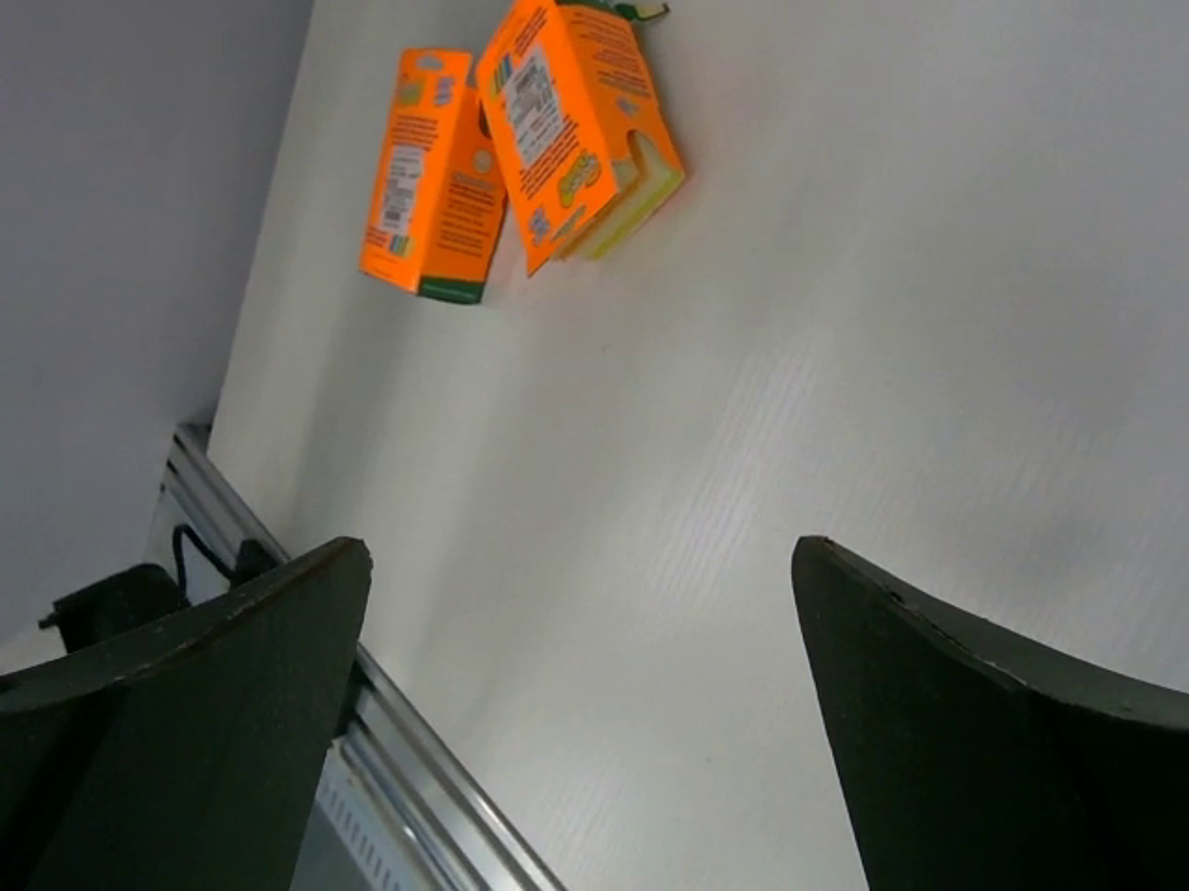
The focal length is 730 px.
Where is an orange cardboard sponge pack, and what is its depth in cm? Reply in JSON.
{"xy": [439, 193], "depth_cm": 39.4}
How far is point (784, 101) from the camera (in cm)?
31.1
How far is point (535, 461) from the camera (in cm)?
40.4
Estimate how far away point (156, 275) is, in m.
0.67
